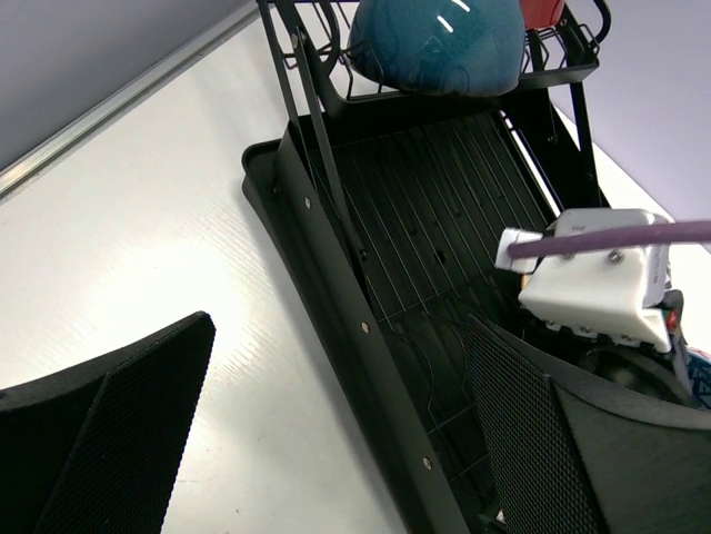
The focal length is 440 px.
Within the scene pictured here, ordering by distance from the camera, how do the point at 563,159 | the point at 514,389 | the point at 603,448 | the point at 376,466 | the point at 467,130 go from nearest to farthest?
the point at 603,448, the point at 514,389, the point at 376,466, the point at 563,159, the point at 467,130

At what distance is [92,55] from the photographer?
0.363 m

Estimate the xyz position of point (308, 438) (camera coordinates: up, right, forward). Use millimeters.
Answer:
(-134, -36, 344)

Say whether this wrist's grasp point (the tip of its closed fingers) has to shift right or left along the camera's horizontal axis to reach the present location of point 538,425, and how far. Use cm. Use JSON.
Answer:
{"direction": "right", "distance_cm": 4.4}

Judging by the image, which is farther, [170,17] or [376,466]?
[170,17]

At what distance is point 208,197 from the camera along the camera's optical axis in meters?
0.372

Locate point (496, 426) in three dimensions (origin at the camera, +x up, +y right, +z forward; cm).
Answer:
(-4.2, 3.8, 11.6)

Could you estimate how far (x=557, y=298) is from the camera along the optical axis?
7.71 inches

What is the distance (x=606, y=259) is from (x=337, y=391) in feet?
0.800

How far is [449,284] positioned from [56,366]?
1.054 ft

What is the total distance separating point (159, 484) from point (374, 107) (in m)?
0.234

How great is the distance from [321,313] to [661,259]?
0.718ft

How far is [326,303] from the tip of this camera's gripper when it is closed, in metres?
0.181

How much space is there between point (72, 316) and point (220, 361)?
0.357 feet

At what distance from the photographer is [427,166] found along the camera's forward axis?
0.433 m

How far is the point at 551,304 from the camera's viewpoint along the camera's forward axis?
7.85 inches

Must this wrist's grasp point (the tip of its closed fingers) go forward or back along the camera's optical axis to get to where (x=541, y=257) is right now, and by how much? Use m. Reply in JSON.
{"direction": "forward", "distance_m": 0.051}

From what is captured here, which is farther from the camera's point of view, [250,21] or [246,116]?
[250,21]

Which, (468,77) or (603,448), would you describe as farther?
(468,77)

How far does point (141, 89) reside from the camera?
0.383 meters

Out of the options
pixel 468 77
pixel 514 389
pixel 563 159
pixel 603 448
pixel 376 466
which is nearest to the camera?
pixel 603 448

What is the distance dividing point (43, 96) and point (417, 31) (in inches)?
11.86

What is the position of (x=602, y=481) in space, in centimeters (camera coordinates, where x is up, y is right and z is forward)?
(-3.2, 3.8, 6.6)

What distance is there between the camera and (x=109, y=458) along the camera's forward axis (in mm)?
88

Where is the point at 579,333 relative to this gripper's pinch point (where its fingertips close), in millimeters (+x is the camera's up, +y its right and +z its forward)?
(-16, 126, 80)

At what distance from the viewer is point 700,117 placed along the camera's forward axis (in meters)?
0.509

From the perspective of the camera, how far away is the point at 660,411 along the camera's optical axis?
70 mm
